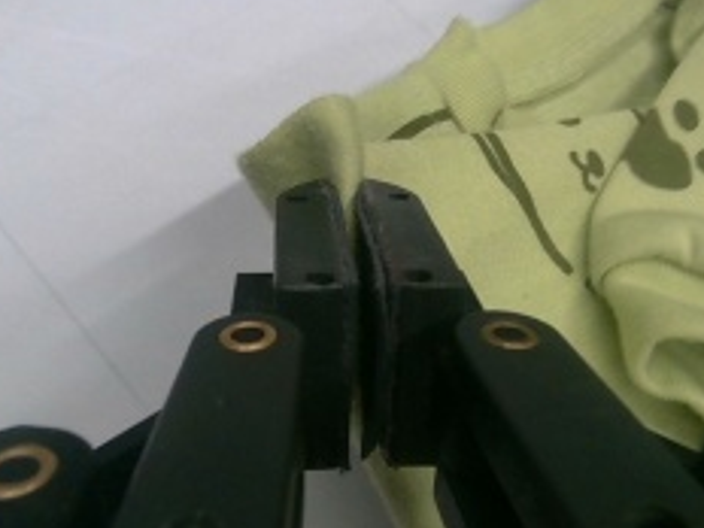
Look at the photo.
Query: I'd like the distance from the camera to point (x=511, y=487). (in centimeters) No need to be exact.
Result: 6 centimeters.
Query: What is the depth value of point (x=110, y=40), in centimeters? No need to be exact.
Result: 17 centimeters.
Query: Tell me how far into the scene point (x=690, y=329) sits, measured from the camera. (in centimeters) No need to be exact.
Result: 13 centimeters.
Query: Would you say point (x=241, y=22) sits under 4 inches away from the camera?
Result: No.
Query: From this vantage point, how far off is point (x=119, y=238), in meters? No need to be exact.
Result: 0.14 meters.
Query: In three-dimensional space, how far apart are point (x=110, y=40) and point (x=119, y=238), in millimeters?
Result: 58 millimeters.
